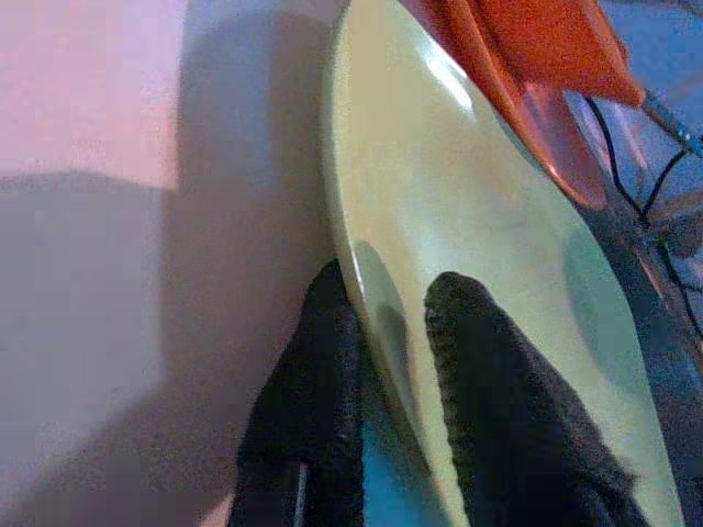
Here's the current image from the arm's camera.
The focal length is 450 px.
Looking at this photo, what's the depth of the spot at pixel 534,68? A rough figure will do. 27 cm
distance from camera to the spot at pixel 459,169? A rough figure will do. 18 cm
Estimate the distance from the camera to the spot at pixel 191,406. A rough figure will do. 8 cm
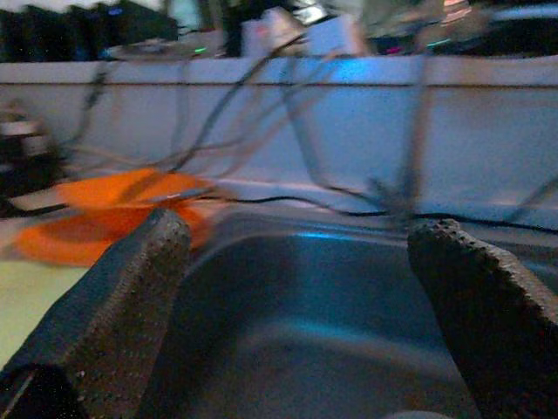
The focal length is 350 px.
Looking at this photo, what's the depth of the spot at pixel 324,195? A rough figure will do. 55 cm
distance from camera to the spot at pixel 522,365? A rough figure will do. 6 cm
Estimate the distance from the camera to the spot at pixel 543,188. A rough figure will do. 46 cm
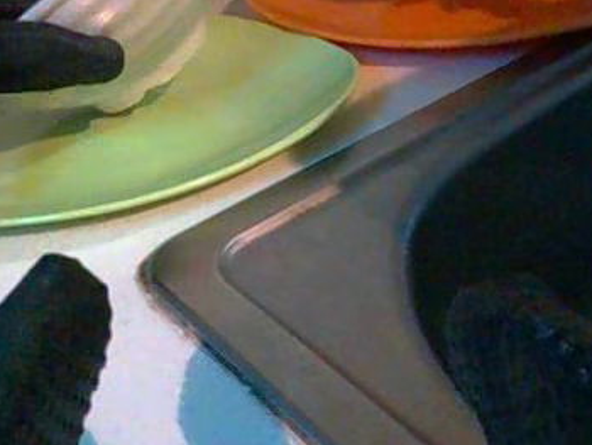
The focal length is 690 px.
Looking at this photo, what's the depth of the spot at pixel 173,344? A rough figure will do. 20 cm
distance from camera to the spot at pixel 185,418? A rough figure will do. 18 cm
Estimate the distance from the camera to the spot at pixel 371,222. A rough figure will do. 24 cm
